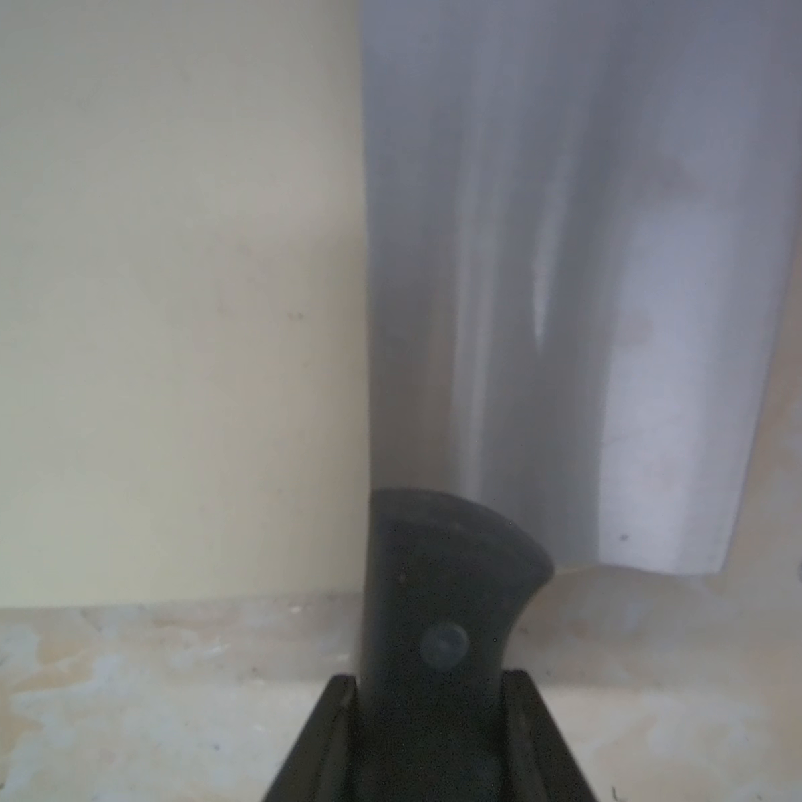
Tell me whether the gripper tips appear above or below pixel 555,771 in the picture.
Above.

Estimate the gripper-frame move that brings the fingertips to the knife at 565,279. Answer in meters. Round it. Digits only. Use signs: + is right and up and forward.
0.02, 0.07, 0.02

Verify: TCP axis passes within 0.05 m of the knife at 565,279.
No.

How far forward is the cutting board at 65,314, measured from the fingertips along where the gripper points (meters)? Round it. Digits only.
0.01

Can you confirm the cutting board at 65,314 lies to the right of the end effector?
No.

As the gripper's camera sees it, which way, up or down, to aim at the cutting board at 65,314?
up

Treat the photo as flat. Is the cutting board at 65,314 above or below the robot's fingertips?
Above.

